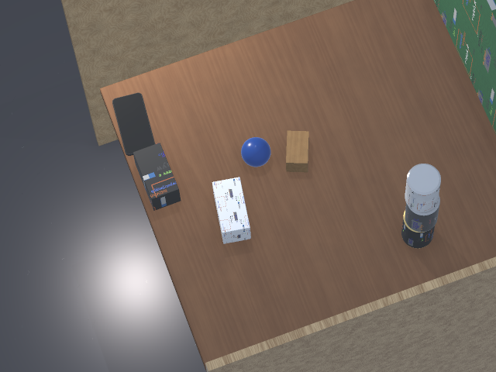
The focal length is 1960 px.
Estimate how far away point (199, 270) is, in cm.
453.7
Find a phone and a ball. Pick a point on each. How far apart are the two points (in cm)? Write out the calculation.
Phone: at (133, 122), depth ≈ 467.7 cm
Ball: at (256, 152), depth ≈ 457.3 cm
Difference across the image ≈ 30.1 cm
Depth difference = 467.7 - 457.3 = 10.4 cm
Straight-line distance = sqrt(difference across the image^2 + depth difference^2) = sqrt(30.1^2 + 10.4^2) = 31.8 cm
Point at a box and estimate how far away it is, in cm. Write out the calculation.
Pixel: (232, 210)
Edge pixels: (225, 180), (237, 241)
Span in the image = sqrt((237 - 225)^2 + (241 - 180)^2) = 62 px
Real span ≈ 14.4 cm
Depth = focal length * real span / span in the image = 1960 * 14.4 / 62 = 455.2 cm
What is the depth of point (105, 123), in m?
5.52
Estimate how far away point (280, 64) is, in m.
4.73
